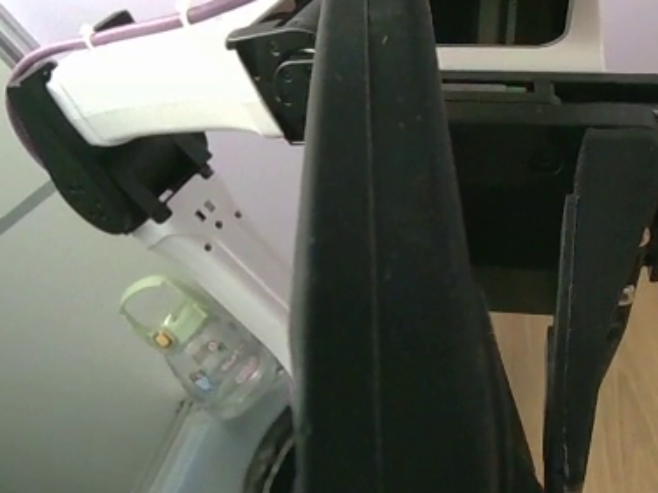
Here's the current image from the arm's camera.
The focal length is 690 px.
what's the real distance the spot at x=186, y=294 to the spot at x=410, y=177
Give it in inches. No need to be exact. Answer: 35 inches
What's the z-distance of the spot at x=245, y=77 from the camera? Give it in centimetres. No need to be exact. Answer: 32 centimetres
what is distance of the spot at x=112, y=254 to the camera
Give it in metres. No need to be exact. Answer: 1.01 metres
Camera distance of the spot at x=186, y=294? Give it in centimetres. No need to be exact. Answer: 94 centimetres
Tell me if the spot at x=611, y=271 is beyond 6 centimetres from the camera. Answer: Yes
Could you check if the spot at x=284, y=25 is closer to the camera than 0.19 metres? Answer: No
